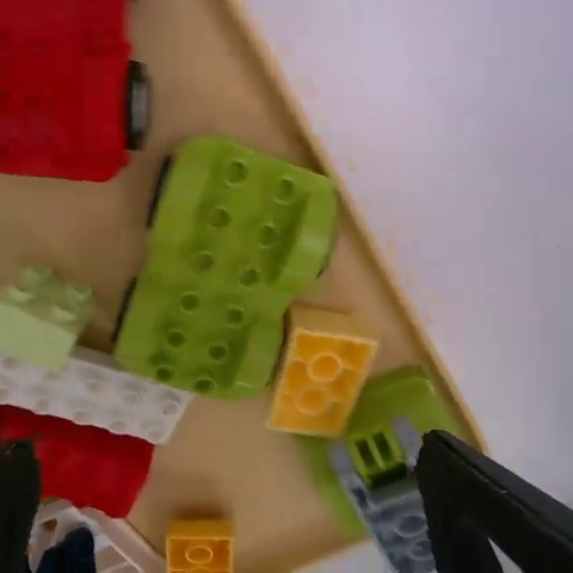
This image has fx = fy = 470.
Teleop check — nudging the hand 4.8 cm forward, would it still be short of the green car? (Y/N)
Y
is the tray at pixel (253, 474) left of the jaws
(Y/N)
N
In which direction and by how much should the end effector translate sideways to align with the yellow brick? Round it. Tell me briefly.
About 4 cm right, I think.
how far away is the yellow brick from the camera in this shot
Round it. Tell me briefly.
Depth: 18 cm.
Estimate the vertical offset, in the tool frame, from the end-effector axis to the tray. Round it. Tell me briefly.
11 cm down relative to the gripper axis.
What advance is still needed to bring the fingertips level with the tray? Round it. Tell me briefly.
10 cm more.
